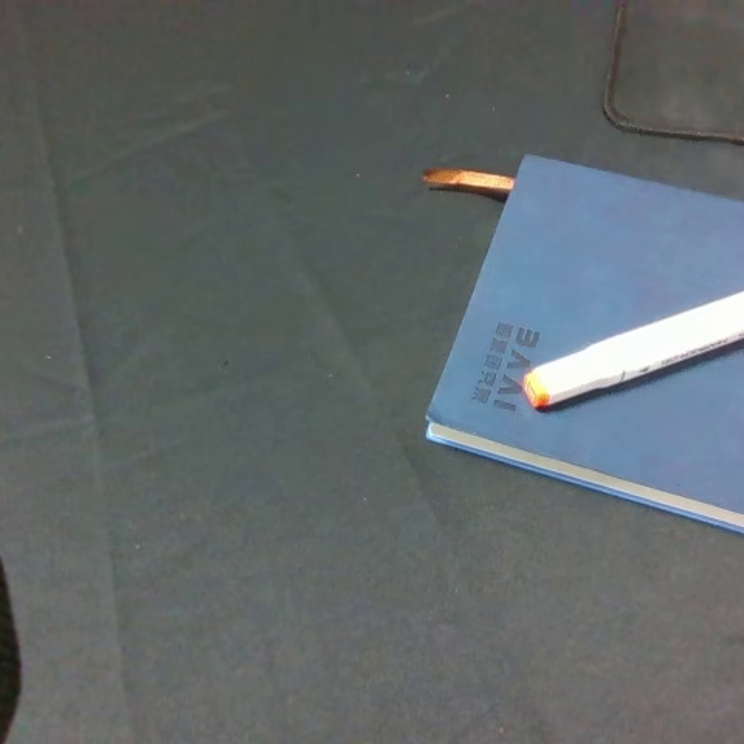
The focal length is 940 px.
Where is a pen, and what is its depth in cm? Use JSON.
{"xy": [653, 347], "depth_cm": 38.2}
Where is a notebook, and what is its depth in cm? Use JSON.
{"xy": [732, 440], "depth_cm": 37.3}
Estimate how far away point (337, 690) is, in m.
0.34
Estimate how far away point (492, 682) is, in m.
0.34
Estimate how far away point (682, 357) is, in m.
0.39
